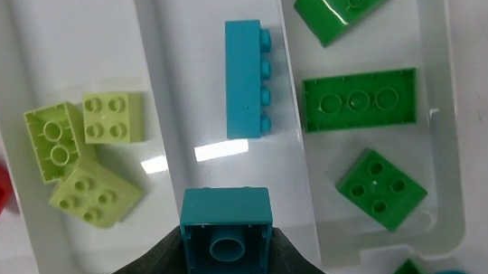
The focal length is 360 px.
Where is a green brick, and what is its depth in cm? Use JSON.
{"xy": [375, 185], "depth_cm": 20.6}
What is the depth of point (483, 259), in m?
0.23
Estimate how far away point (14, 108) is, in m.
0.23
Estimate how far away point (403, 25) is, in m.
0.21
